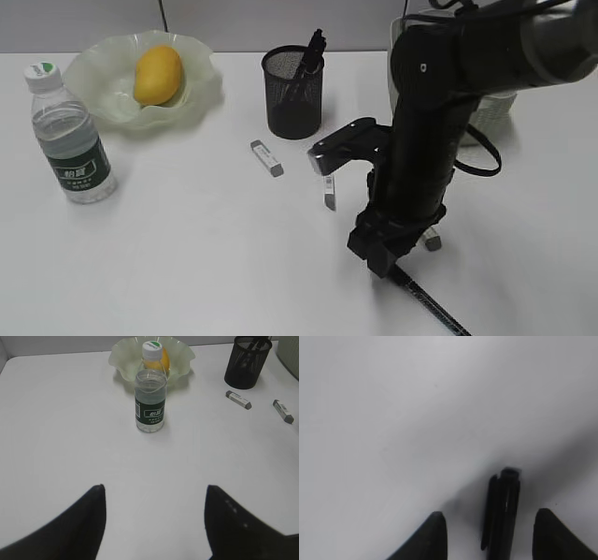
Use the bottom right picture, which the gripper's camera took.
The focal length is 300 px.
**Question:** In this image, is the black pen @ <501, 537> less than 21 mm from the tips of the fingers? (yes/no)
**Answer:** Yes

